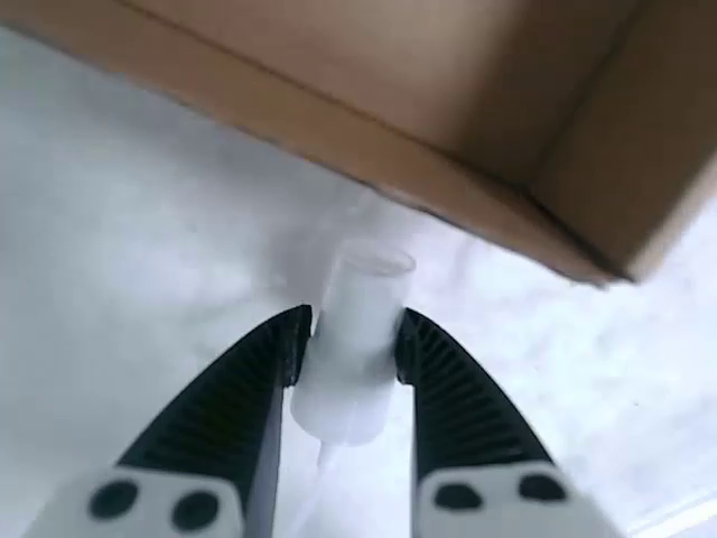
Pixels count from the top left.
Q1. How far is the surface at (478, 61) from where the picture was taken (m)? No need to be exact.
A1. 0.13

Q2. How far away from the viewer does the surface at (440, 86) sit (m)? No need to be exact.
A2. 0.13

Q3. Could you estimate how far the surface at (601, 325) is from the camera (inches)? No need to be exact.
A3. 6

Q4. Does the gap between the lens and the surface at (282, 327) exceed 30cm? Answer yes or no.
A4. No

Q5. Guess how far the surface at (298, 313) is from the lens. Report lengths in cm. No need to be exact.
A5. 13

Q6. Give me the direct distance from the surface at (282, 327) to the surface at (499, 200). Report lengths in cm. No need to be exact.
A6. 6

